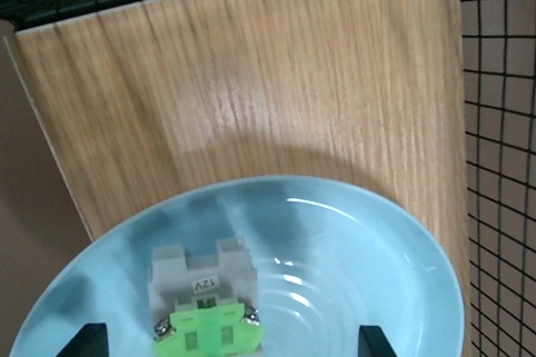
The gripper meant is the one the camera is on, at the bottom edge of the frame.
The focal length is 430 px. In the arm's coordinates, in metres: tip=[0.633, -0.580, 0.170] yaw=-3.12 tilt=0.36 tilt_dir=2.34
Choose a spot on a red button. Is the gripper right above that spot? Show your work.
Red button: at (205, 344)
Spot straight below the gripper: (233, 350)
Error right in the picture ≈ -0.012 m
Error up in the picture ≈ 0.016 m
Picture right, in the arm's axes = (cos(yaw), sin(yaw)) = (cos(-3.12), sin(-3.12)) = (-1.000, -0.022)
Picture up, in the arm's axes = (-sin(yaw), cos(yaw)) = (0.022, -1.000)
Move = error right × picture right + error up × picture up = -0.012 × (-1.000, -0.022) + 0.016 × (0.022, -1.000) = (0.012, -0.016) m
Goal = tip + move = (0.633, -0.580) + (0.012, -0.016) = (0.645, -0.596) m
Distance to move = √(0.012² + (-0.016)²) = 0.02000 m
Lined up (within 0.02 m)? 0.02000 ≥ 0.02, so no
